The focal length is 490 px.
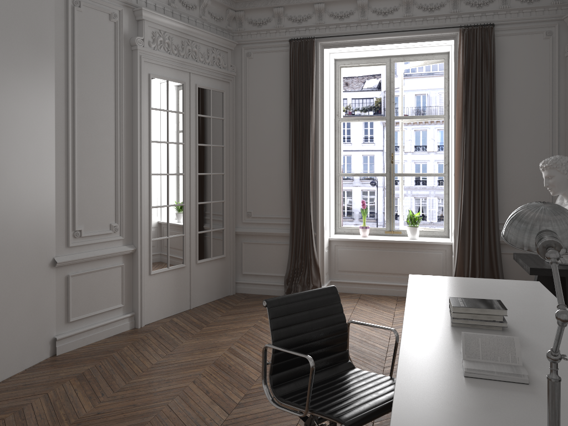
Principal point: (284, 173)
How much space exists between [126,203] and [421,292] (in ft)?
9.60

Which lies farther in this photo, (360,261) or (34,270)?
(360,261)

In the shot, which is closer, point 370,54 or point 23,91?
point 23,91

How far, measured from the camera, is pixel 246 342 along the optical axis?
4.40 meters

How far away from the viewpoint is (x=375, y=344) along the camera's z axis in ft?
14.2

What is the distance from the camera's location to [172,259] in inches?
205

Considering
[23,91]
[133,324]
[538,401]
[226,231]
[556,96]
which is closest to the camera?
[538,401]

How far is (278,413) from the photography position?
10.2 ft

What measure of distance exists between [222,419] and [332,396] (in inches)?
45.9

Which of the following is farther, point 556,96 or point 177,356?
point 556,96

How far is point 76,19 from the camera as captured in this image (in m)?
4.29

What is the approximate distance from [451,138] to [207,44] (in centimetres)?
307

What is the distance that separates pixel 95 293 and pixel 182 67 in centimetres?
248

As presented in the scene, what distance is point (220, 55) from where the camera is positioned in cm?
588

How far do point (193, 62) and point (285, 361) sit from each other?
3905 mm

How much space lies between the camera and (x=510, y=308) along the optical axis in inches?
110

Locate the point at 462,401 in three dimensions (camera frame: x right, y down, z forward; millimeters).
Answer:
(610, 782, 1676)

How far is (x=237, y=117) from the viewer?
6.20 metres

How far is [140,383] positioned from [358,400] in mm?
2057

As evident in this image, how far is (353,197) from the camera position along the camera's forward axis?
929cm

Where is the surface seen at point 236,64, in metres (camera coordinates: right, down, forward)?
(-0.61, -1.38, 6.21)

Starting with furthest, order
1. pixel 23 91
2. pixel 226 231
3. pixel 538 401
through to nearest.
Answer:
1. pixel 226 231
2. pixel 23 91
3. pixel 538 401

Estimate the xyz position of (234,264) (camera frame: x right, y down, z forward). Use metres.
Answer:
(-0.62, 1.13, 6.10)
